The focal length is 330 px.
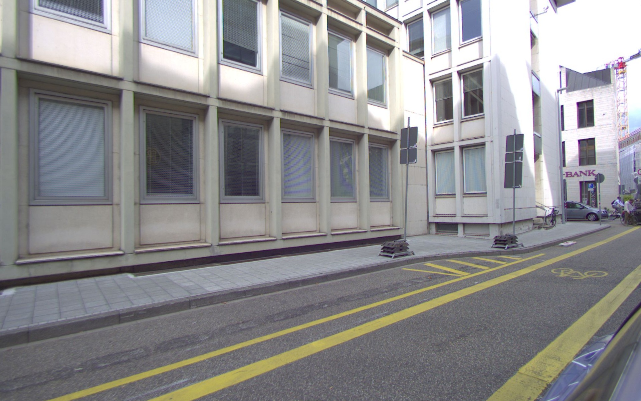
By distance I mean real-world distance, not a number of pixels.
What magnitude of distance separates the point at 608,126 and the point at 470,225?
2849 cm

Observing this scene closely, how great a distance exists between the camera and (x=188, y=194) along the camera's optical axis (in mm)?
8441

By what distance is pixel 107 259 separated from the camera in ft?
23.0

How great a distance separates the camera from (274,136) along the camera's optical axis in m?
9.75

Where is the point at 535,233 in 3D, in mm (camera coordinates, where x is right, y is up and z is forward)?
(10108, -1607, 15269)

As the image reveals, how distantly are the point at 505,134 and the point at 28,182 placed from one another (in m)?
15.6

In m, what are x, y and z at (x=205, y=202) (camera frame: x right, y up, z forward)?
(-2.90, -0.13, 8.70)

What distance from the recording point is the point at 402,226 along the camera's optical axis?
13334mm

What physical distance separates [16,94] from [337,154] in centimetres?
878

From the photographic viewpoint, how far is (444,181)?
15.3m

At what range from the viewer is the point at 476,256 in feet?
33.0

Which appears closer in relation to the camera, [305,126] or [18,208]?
[18,208]

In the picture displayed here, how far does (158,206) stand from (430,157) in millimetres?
11957

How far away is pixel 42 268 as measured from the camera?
20.8ft

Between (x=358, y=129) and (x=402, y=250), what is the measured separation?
15.0 feet

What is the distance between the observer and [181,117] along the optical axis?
8.50m

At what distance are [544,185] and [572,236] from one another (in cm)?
541

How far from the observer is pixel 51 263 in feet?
21.1

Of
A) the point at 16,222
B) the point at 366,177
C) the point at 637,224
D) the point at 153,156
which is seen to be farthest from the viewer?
the point at 637,224

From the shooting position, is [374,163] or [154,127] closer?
[154,127]

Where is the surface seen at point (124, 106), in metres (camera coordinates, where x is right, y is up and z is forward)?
(-4.23, 1.91, 7.32)

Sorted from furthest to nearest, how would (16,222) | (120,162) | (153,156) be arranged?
(153,156) → (120,162) → (16,222)

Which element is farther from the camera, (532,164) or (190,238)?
(532,164)
